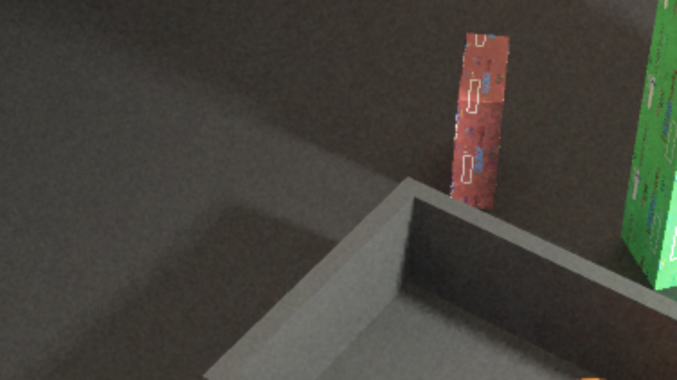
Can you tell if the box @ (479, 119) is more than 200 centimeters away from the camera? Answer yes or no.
no
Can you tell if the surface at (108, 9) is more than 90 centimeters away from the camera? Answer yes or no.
yes
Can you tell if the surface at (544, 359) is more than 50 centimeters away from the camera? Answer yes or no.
yes
